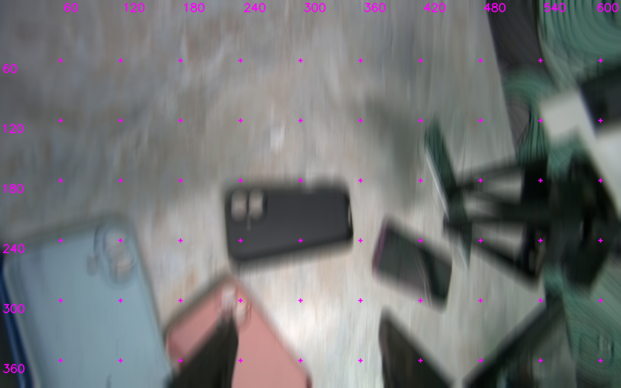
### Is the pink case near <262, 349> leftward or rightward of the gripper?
That's left.

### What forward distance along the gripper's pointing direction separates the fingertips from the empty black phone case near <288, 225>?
About 14.7 centimetres, forward only.

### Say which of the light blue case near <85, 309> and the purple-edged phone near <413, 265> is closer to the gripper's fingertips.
The nearer one: the light blue case.

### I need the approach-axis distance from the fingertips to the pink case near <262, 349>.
About 7.5 centimetres, forward only.

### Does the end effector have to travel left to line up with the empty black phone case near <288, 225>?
yep

